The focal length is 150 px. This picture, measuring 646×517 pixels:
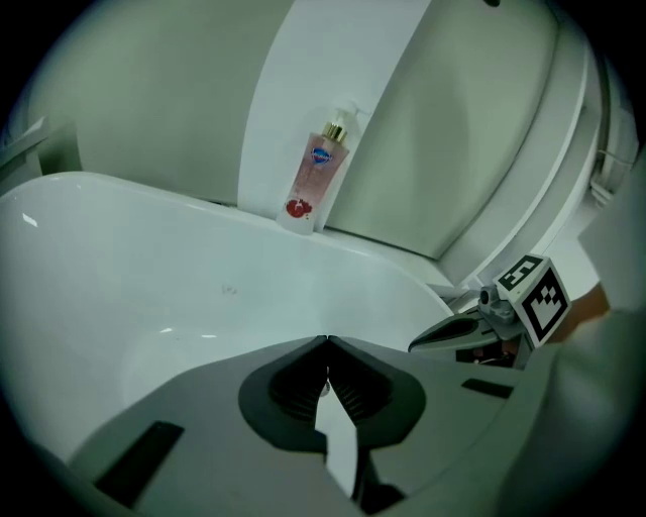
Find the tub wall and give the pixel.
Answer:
(152, 273)

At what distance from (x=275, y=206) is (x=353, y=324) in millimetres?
422

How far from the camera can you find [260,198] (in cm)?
28.1

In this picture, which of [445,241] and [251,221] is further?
[445,241]

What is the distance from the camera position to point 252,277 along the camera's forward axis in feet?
1.12

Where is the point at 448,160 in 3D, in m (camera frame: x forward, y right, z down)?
(0.400, 0.441, -0.357)

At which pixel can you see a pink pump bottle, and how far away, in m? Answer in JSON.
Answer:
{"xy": [316, 173], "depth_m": 0.231}

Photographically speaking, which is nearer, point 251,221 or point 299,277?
point 251,221

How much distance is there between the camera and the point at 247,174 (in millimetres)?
243

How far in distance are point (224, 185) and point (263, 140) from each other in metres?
0.26

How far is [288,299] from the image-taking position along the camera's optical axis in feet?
1.33

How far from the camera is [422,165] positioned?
41.7 cm

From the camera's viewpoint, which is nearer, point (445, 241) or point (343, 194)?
point (343, 194)

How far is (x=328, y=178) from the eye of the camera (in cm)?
24.4

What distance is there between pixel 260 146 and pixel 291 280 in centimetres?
28.9

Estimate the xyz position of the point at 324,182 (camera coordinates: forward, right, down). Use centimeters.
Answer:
(24.5, -0.1, -13.3)

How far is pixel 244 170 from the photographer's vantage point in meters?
0.24

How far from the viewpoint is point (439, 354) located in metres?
0.13

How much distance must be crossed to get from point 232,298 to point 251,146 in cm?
35.8
